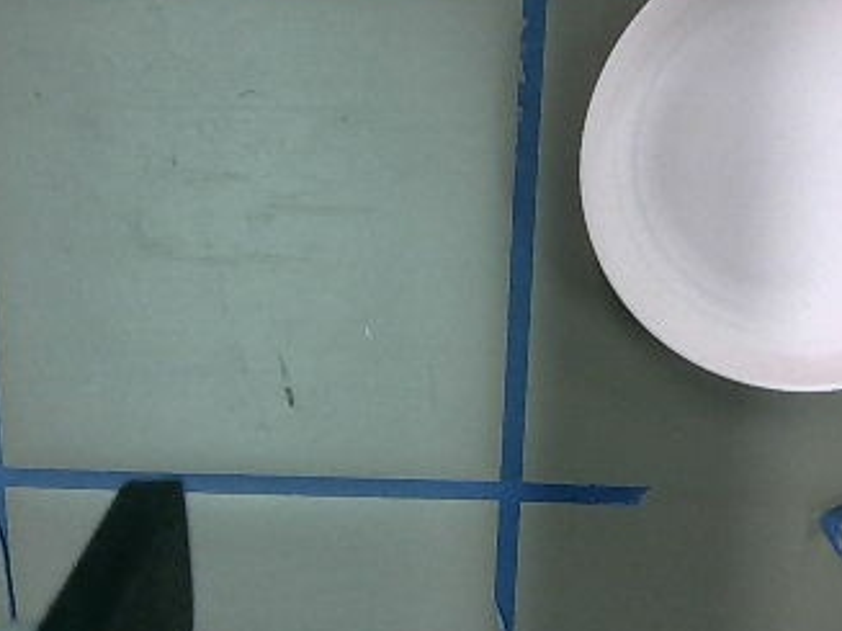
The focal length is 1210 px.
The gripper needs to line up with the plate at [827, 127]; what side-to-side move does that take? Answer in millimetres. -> 133 millimetres to the right
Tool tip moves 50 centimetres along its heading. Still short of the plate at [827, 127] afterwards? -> No
